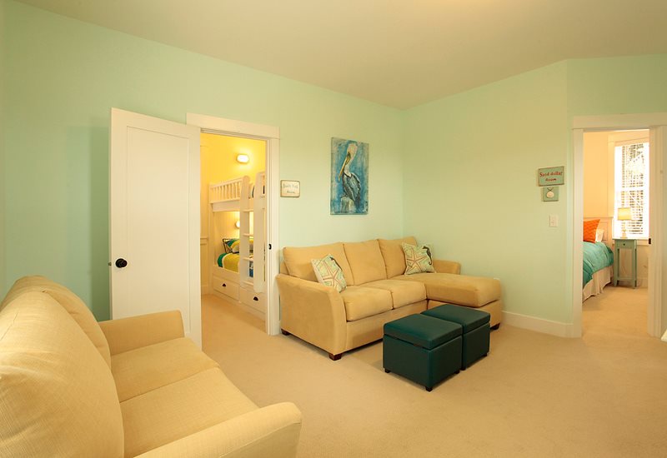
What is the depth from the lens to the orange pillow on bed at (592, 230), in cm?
582.0
